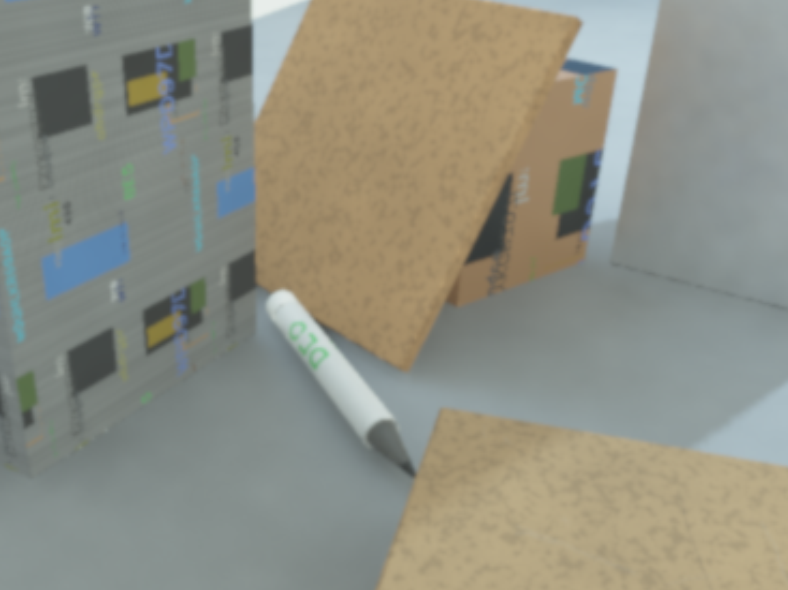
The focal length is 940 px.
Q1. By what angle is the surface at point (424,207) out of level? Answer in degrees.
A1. 58

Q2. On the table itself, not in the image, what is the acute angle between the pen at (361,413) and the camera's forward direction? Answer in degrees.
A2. 26

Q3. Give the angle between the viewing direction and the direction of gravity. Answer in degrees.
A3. 65

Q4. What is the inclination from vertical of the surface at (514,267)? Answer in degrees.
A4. 0

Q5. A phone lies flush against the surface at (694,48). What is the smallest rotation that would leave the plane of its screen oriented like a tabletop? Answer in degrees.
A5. 90

